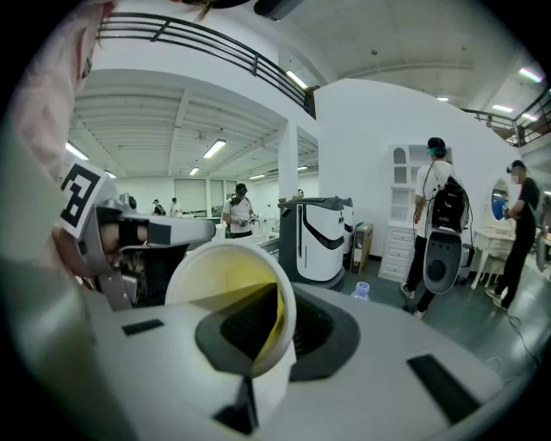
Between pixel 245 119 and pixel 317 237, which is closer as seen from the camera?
pixel 317 237

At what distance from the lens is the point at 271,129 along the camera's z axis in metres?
2.444

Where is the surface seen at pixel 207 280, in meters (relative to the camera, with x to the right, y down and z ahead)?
(-0.073, 0.061, 0.110)

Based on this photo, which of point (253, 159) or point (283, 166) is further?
point (253, 159)

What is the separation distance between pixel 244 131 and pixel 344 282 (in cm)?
327.7

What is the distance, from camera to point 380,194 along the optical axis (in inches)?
68.53

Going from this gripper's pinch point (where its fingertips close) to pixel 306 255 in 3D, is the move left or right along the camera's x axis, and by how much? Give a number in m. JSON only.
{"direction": "right", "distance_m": 0.253}

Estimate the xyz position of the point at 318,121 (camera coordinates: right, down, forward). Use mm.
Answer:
(801, -2076, 2306)

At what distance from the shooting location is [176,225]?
0.107m

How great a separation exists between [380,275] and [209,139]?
4.144 m

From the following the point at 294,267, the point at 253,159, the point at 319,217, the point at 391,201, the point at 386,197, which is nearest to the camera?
the point at 319,217

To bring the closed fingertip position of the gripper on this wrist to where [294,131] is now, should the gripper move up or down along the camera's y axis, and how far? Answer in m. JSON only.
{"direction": "up", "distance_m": 1.465}

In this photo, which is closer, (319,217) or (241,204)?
(319,217)

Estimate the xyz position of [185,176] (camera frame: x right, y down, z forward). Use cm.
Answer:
(-425.7, -189.6, 483.3)

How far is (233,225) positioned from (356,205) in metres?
2.087

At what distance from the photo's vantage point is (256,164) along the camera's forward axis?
4.899 m

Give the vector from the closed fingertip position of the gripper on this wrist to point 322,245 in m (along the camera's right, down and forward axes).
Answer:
(0.393, 0.202, 1.059)

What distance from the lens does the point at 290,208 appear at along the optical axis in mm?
1348

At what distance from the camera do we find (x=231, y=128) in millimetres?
2238

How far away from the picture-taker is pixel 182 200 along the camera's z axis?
4856 millimetres

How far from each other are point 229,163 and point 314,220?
3.959 meters

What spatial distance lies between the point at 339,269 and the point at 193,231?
5.079 feet

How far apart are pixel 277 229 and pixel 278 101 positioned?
86.30 inches

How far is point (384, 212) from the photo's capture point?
1.734 metres

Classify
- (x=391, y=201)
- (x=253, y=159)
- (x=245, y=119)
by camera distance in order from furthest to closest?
(x=253, y=159) → (x=245, y=119) → (x=391, y=201)

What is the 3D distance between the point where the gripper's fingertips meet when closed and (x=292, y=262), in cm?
134.2

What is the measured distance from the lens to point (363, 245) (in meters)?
1.481
